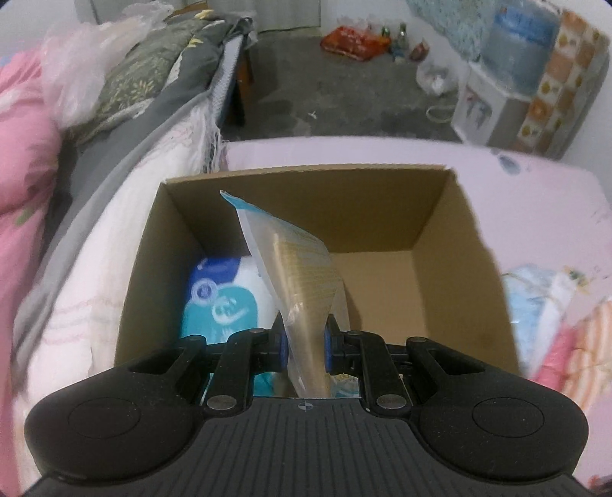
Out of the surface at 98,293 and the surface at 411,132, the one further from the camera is the surface at 411,132.
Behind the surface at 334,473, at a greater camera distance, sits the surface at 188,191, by 149 mm.
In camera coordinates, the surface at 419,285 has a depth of 249 mm.
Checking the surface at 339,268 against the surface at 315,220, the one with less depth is the surface at 315,220.
